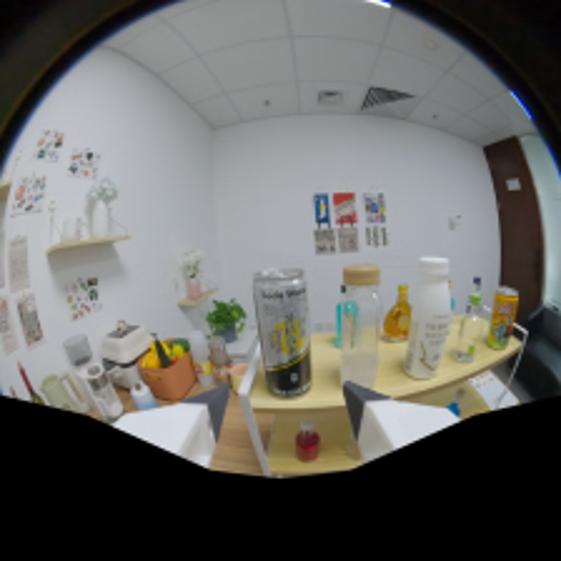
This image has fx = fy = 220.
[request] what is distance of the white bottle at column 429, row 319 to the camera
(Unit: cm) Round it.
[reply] Estimated at 20 centimetres.
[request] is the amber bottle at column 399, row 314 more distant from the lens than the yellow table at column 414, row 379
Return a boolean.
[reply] true
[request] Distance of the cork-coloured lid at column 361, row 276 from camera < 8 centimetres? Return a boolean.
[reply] false
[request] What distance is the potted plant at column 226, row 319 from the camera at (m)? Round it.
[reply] Maybe 1.42 metres.
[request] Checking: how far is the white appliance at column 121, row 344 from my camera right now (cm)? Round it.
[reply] Depth: 60 centimetres.
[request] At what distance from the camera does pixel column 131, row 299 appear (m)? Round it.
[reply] I'd say 0.91 metres.
